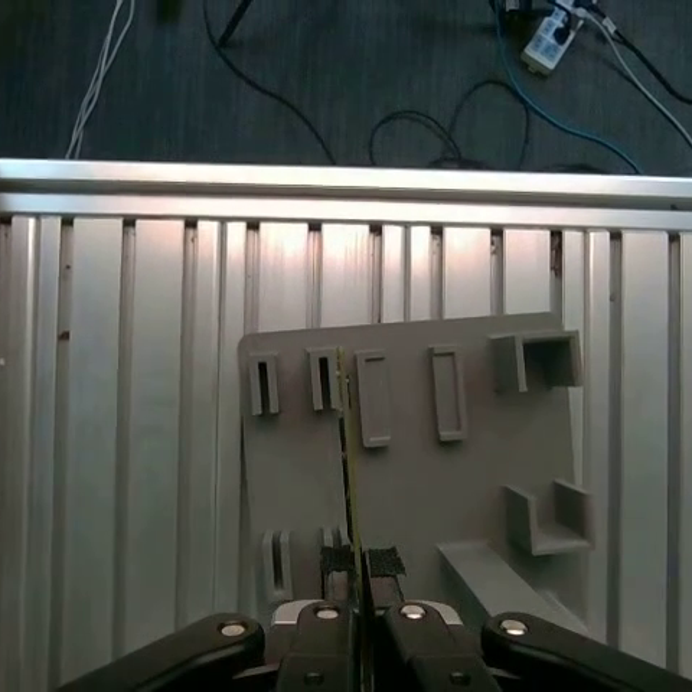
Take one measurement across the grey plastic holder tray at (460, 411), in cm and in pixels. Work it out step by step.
True size ~ 20.6 cm
Edges: (247, 483), (573, 470)
Size in the image = sqrt((573 - 247)**2 + (483 - 470)**2) = 326 px
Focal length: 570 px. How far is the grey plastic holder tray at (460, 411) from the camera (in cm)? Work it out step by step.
Depth = focal length * true size / size in the image = 570 * 20.6 / 326 = 36.0 cm
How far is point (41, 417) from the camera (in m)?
0.360
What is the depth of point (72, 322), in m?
0.364
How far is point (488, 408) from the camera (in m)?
0.361
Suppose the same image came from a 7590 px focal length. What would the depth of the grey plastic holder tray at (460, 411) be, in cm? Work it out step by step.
Depth = focal length * true size / size in the image = 7590 * 20.6 / 326 = 479.6 cm
